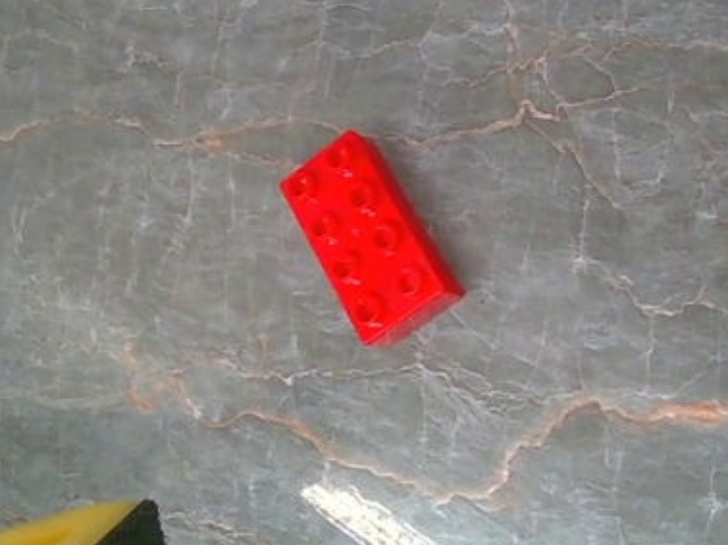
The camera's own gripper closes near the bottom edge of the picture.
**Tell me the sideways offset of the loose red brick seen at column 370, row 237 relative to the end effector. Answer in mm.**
left by 26 mm

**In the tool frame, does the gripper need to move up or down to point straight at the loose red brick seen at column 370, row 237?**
down

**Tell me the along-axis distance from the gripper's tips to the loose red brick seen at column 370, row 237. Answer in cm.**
15 cm

